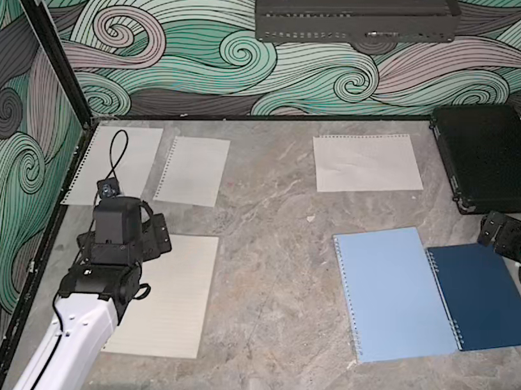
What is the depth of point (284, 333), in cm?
86.9
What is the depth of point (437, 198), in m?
1.068
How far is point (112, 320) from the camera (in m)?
0.556
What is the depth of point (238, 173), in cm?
112.6
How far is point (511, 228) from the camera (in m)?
0.797
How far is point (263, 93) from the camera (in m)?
1.219
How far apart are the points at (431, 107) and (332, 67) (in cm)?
30.0
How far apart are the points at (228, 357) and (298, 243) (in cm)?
27.0
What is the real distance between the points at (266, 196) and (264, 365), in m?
0.370
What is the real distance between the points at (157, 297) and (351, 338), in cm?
38.2
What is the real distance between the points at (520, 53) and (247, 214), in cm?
76.3
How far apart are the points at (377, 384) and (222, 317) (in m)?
0.306
